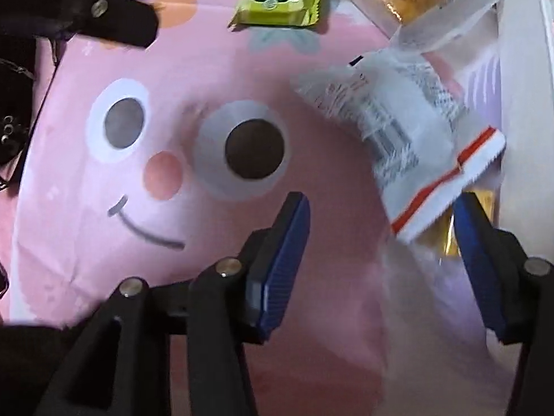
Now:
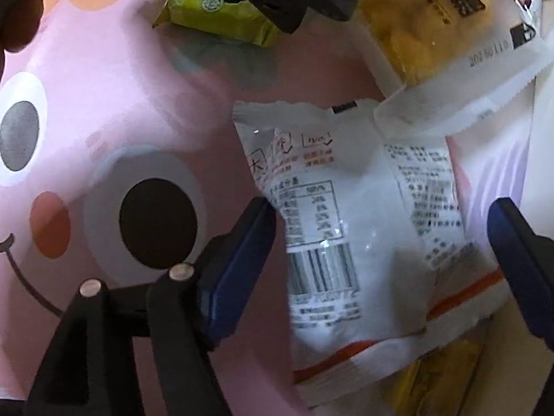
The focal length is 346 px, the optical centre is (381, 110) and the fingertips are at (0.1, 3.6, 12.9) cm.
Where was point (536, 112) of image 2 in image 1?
[500, 37]
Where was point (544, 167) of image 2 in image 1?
[510, 75]
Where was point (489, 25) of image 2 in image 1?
out of view
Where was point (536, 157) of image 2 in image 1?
[505, 68]
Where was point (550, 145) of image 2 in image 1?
[511, 59]
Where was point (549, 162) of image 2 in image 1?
[513, 72]
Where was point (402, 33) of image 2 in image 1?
out of view
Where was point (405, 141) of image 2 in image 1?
[409, 57]
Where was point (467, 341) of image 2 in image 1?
[483, 187]
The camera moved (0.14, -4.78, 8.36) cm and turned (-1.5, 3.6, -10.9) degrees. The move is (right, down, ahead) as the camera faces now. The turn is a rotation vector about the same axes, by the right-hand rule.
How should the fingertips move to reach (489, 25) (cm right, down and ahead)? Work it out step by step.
Match in image 1: out of view, so can't triangulate
Depth ≈ 14.2 cm
Right of the camera ≈ 4.7 cm
Down from the camera ≈ -3.7 cm
Offset = (right, down, depth) − fingertips = (4.7, -3.7, 14.2) − (0.1, 3.6, 12.9) = (4.6, -7.3, 1.3) cm
Would the fingertips close on that exact spot? no
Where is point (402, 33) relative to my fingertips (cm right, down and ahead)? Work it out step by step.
Match in image 1: out of view, so can't triangulate
Depth ≈ 13.6 cm
Right of the camera = (x − centre x) × depth / focal length = (402 − 381) × 13.6 / 346 = 0.8 cm
Down from the camera = (y − centre y) × depth / focal length = (33 − 110) × 13.6 / 346 = -3.0 cm
Offset = (right, down, depth) − fingertips = (0.8, -3.0, 13.6) − (0.1, 3.6, 12.9) = (0.7, -6.6, 0.7) cm
Would the fingertips close on that exact spot? no
